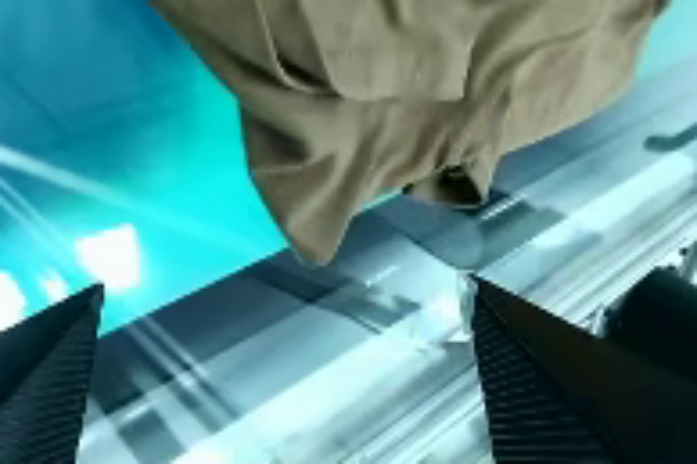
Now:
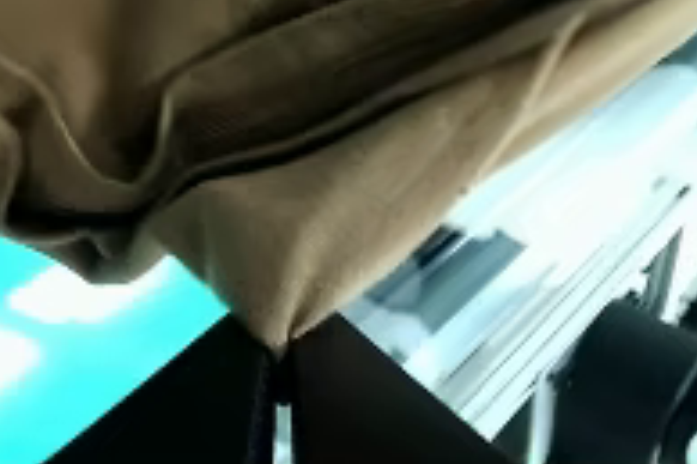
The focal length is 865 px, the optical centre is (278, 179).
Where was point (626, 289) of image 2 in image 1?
[667, 263]
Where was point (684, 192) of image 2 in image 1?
out of view
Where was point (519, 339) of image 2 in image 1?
[583, 278]
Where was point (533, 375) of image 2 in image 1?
[591, 310]
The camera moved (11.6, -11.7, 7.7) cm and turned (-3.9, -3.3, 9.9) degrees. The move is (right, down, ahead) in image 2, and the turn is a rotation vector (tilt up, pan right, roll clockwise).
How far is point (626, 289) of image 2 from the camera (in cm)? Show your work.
Same point in image 1: (667, 263)
Lens distortion: small
Without the rotation = (667, 263) rotated by (3.9, 3.3, -9.9) degrees = (731, 131)
Shift in y = 131 − 289 = -158 px
Pixels from centre = 131 − 179 = -48 px
Depth = (focal length × move down − pixels from centre × move ahead) ÷ shift = (865 × (-11.7) − (-48) × 7.7) ÷ (-158) = (-10120.5 − (-369.6)) ÷ (-158) = -9750.9 ÷ (-158) = 61.7 cm
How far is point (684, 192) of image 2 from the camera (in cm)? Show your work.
Same point in image 1: out of view, so can't triangulate
Estimated depth ≈ 68.7 cm
